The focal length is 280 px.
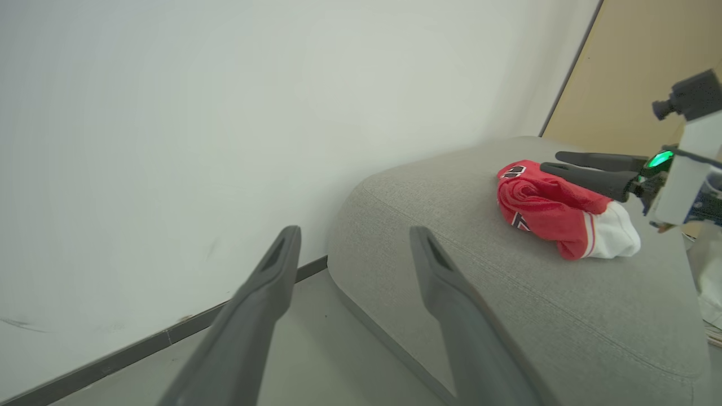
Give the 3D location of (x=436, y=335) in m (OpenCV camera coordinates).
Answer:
(0.111, 0.200, 0.397)

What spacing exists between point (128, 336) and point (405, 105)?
2.302 ft

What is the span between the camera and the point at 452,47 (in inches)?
26.03

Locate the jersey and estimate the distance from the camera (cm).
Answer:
(542, 208), 33.3 cm

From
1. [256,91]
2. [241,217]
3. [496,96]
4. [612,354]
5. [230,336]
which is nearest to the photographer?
[230,336]

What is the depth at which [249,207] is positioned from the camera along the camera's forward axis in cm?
49.8

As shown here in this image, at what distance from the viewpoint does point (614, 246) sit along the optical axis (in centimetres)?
32.6

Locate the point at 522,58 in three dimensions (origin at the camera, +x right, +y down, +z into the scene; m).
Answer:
(0.560, -0.479, 0.934)

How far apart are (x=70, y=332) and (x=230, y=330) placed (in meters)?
0.54

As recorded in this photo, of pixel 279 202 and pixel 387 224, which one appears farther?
pixel 279 202

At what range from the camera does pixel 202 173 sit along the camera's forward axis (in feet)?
1.35

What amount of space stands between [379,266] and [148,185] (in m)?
0.36

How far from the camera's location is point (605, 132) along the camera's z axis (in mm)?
1027

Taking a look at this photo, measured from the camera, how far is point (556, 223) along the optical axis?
1.074 ft

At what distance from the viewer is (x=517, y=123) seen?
4.026ft

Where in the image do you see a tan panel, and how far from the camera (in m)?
(632,84), 1.007 m

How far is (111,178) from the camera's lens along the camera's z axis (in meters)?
0.34

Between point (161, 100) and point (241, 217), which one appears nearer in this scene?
point (161, 100)

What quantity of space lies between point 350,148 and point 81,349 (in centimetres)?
57.0
